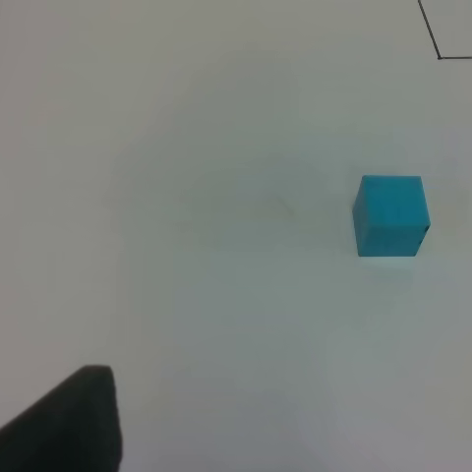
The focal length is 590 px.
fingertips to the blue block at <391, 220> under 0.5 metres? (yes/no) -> yes
